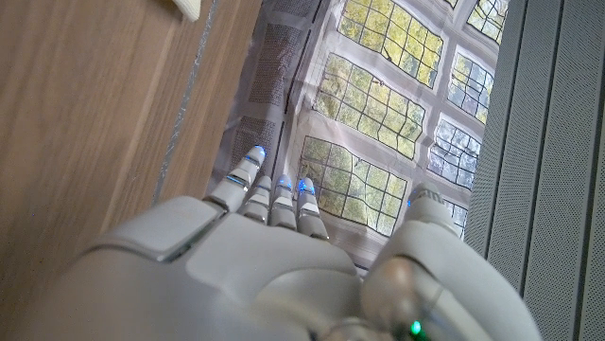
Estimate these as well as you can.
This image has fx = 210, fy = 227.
In the depth comparison of the point at (x=475, y=121) and the point at (x=146, y=28), the closer one is the point at (x=146, y=28).
The point at (x=528, y=35) appears at a camera distance of 54.3 in.
The point at (x=400, y=66) is at a depth of 24.6 in.
Of the point at (x=527, y=188) and the point at (x=233, y=135), the camera is closer to the point at (x=233, y=135).
The point at (x=545, y=306) sits 38.3 in from the camera.
As the crow flies, the point at (x=545, y=306) to the point at (x=400, y=66) is 48.8 in.
